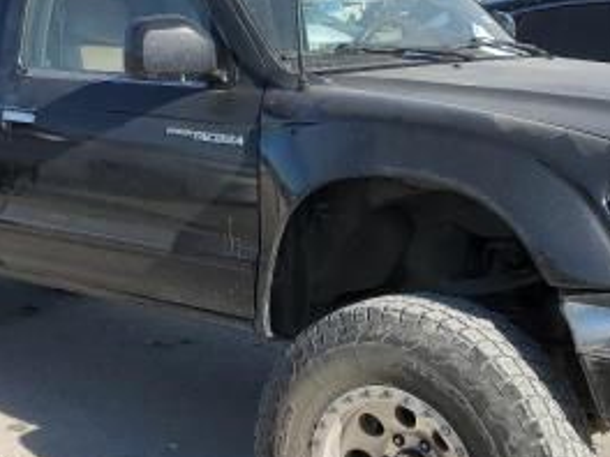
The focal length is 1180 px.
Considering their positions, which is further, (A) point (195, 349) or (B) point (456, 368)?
(A) point (195, 349)

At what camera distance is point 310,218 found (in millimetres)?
3449

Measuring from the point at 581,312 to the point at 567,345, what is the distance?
35 cm

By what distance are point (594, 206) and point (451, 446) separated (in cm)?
69

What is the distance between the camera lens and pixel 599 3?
7024mm

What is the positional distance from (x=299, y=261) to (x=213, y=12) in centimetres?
81

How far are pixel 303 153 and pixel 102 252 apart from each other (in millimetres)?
918

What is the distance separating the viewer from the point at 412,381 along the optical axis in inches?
116

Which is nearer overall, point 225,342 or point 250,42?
point 250,42

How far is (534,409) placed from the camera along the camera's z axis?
9.22 feet

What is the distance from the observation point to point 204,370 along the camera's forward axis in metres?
5.19

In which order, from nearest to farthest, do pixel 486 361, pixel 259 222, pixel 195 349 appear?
pixel 486 361 → pixel 259 222 → pixel 195 349

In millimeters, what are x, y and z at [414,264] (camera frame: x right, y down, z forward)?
(334, 109, 3621)

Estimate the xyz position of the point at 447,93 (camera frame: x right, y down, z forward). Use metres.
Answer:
(0.40, -0.38, 3.32)

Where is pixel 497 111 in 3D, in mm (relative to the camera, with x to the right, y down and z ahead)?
(503, -305, 3108)

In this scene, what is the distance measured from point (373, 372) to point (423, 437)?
0.21 m

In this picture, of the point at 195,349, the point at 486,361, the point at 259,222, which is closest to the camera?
the point at 486,361

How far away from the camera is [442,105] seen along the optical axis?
316 cm

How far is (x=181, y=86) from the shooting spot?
3.61 metres

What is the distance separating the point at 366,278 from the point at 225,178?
55cm

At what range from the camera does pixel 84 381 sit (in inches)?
197

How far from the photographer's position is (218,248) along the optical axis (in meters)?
3.53

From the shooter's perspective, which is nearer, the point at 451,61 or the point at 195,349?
the point at 451,61
